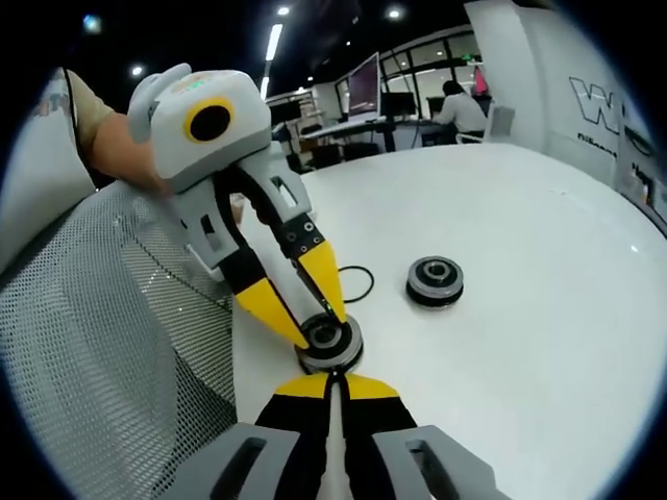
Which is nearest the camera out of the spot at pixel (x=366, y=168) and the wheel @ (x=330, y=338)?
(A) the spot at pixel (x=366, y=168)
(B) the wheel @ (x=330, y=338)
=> B
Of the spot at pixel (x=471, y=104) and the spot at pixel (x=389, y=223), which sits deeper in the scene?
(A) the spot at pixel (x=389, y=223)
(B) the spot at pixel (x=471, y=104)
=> B
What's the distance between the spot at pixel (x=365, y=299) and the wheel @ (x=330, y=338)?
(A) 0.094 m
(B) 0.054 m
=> B
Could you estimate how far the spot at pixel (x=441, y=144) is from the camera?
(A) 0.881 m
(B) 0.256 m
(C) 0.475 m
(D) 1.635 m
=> D
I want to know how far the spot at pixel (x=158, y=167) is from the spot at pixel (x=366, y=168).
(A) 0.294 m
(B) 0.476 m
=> B
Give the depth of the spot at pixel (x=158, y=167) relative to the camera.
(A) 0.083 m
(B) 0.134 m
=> A
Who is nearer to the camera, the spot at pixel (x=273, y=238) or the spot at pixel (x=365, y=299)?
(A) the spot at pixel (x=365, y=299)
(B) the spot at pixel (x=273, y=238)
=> A
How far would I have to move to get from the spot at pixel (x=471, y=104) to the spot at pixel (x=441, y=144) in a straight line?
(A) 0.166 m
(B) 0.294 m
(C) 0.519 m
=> C
